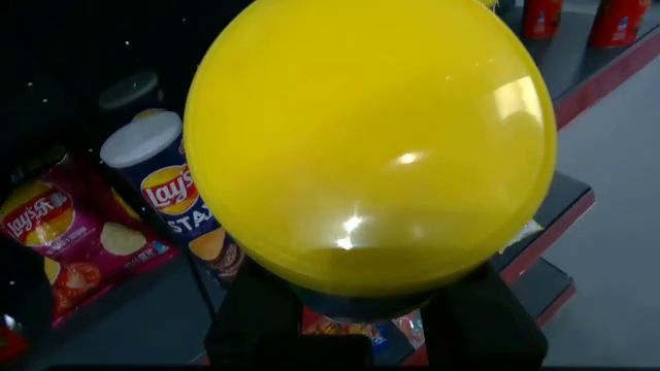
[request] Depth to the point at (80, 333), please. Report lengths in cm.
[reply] 41.5 cm
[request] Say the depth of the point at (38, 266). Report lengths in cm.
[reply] 50.5 cm
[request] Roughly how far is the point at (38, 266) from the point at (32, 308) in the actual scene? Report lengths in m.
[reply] 0.072 m
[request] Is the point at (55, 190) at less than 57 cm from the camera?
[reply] Yes
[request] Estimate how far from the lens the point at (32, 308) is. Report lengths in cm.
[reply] 46.1 cm
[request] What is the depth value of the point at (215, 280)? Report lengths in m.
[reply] 0.425 m
